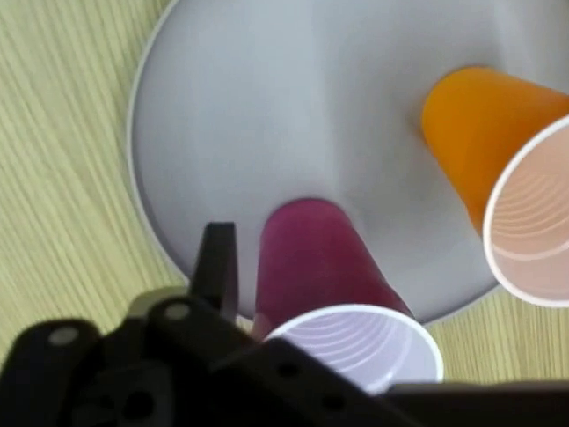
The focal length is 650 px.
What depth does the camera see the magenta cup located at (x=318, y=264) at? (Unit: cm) 30.2cm
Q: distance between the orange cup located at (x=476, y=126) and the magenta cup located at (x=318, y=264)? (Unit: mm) 95mm
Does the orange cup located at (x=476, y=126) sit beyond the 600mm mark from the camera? No
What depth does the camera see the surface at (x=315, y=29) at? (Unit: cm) 33.2cm
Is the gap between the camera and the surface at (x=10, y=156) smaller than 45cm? Yes
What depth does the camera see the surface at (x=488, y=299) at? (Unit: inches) 17.1in
